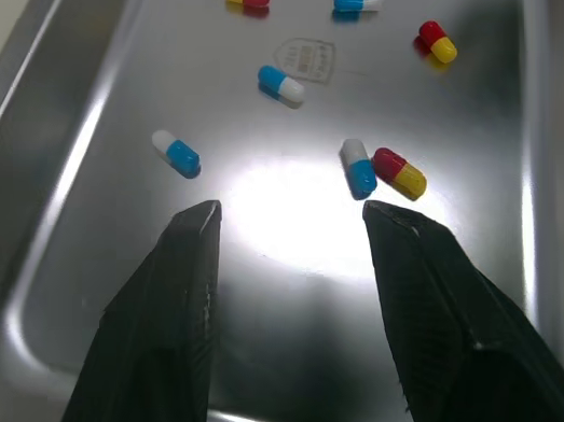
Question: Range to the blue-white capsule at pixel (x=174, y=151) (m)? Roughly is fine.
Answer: About 0.14 metres from the camera.

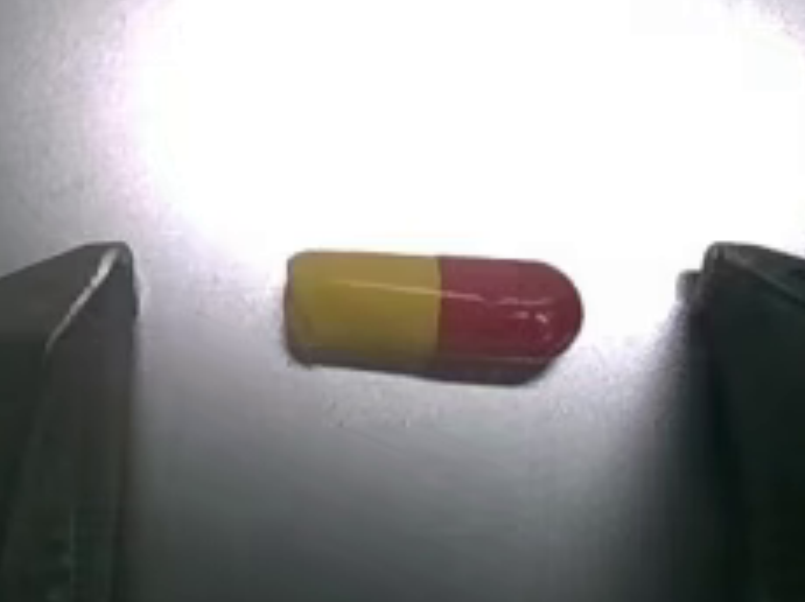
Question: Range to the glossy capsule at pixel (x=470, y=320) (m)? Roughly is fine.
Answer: About 0.10 metres from the camera.

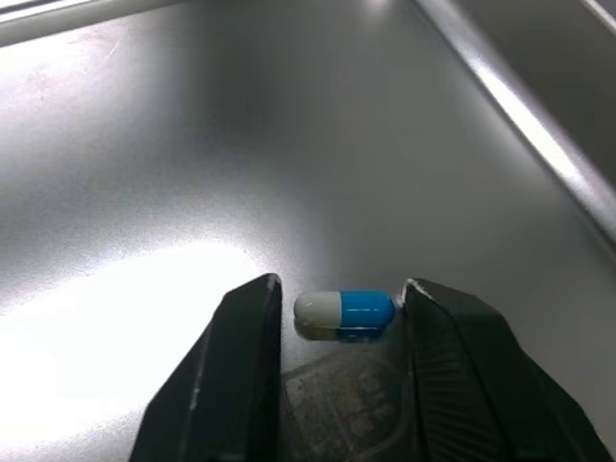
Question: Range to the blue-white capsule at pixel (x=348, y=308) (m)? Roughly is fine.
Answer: About 0.10 metres from the camera.

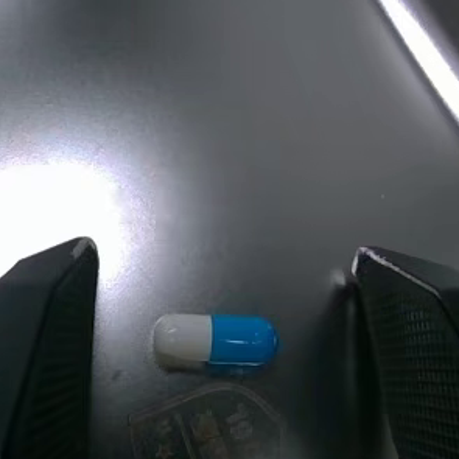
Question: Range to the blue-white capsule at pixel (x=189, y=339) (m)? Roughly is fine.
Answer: About 0.10 metres from the camera.

